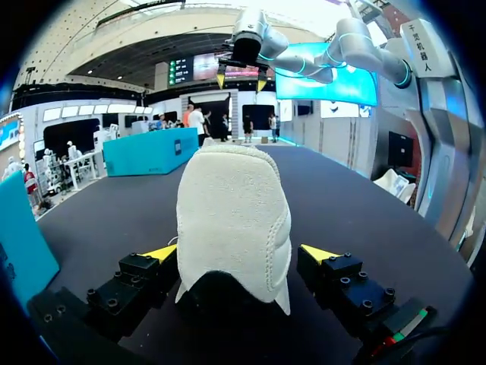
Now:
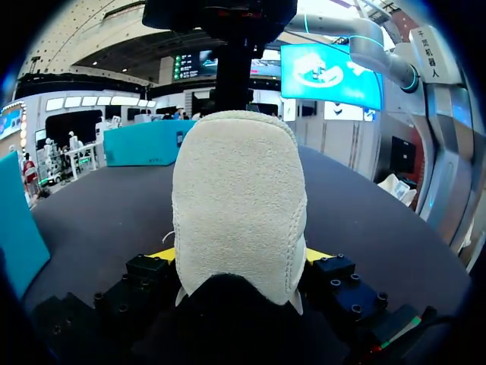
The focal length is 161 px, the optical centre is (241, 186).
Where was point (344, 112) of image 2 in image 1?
[340, 109]
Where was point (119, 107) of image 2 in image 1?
[116, 115]
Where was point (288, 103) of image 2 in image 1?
[284, 103]
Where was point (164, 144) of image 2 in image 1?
[163, 153]
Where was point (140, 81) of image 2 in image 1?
[136, 88]
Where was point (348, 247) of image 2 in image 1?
[343, 247]
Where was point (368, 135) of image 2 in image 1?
[365, 131]
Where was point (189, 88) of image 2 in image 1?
[185, 93]
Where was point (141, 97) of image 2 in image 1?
[138, 104]
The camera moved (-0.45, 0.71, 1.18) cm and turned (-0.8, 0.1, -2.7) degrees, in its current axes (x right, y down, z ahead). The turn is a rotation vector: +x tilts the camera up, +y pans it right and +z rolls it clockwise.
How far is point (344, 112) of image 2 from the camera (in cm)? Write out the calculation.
Match in image 1: (340, 109)
Lens distortion: too large to triangulate
Depth ≈ 317.3 cm
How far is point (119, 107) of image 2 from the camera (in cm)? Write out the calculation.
Match in image 1: (116, 115)
Lens distortion: too large to triangulate
Depth ≈ 435.9 cm
